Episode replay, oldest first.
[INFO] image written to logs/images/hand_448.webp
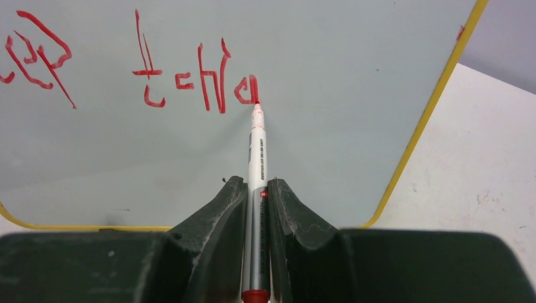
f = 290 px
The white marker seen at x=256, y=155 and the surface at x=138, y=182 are 13.1 cm apart.
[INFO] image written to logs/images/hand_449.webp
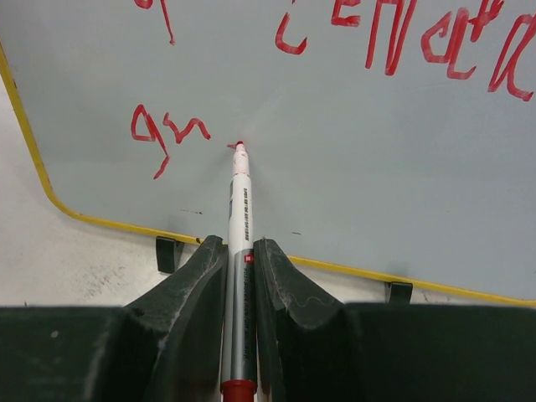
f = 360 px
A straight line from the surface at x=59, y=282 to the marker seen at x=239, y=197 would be 17.1 cm long.
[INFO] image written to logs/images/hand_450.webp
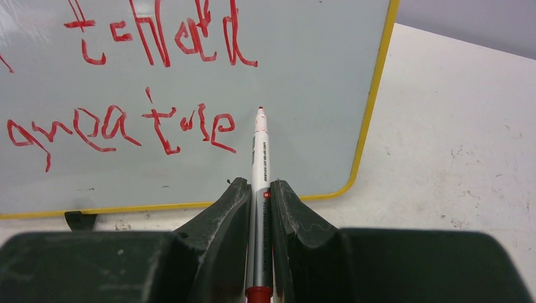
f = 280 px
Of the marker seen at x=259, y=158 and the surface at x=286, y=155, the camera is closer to the marker seen at x=259, y=158.
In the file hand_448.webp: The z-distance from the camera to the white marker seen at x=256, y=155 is 15.7 cm.
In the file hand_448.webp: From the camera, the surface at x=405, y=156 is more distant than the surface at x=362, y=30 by 6.4 cm.
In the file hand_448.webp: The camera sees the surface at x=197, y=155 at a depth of 22.1 cm.
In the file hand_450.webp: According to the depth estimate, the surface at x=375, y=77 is 20.2 cm from the camera.
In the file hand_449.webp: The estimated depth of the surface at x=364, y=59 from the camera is 15.8 cm.
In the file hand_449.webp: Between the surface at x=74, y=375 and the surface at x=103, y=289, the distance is 24.6 cm.
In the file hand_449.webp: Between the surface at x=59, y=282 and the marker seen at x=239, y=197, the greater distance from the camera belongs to the surface at x=59, y=282.
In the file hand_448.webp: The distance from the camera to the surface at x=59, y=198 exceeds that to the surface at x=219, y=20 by 8.2 cm.
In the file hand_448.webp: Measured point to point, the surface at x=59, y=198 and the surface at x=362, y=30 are 27.3 cm apart.
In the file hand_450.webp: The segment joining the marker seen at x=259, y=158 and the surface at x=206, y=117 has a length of 7.6 cm.
